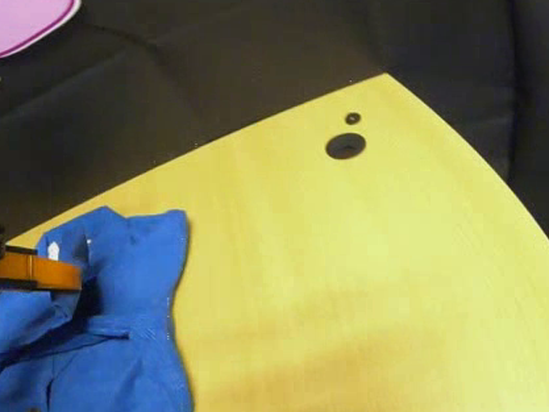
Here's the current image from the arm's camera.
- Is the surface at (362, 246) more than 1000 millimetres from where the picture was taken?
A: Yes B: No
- B
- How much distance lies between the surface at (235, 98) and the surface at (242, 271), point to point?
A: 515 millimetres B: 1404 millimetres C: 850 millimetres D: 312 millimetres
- D
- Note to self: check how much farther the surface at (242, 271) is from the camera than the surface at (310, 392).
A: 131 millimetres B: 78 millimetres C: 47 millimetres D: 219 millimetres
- A
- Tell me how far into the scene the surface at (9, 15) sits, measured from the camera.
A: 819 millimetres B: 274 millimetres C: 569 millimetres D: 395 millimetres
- D
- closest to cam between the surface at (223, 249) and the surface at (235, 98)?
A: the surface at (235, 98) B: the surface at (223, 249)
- B
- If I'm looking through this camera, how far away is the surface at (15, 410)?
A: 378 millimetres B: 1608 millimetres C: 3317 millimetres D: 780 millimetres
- A
